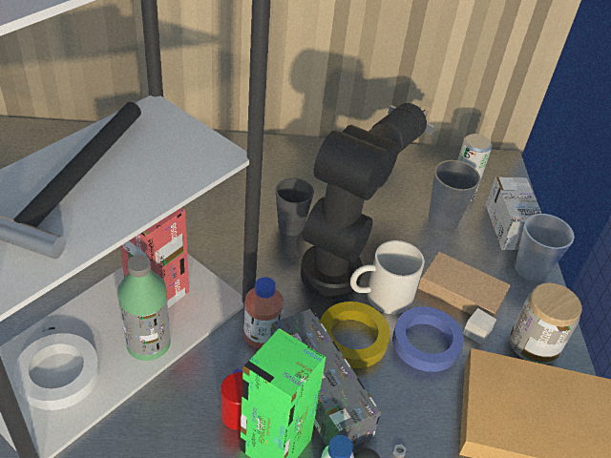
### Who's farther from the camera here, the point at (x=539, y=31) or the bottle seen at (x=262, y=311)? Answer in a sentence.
Of the point at (x=539, y=31) and the bottle seen at (x=262, y=311), the camera is farther from the point at (x=539, y=31).

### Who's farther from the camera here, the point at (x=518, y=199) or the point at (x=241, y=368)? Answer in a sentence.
Of the point at (x=518, y=199) and the point at (x=241, y=368), the camera is farther from the point at (x=518, y=199).

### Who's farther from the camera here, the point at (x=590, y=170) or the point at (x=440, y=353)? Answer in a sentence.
Of the point at (x=590, y=170) and the point at (x=440, y=353), the camera is farther from the point at (x=590, y=170).

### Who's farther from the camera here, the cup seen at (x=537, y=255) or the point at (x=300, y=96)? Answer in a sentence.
Of the cup seen at (x=537, y=255) and the point at (x=300, y=96), the camera is farther from the point at (x=300, y=96).

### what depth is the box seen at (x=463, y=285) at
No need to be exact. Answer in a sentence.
The depth at the box seen at (x=463, y=285) is 120 cm.

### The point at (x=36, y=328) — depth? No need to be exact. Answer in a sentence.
The depth at the point at (x=36, y=328) is 109 cm.

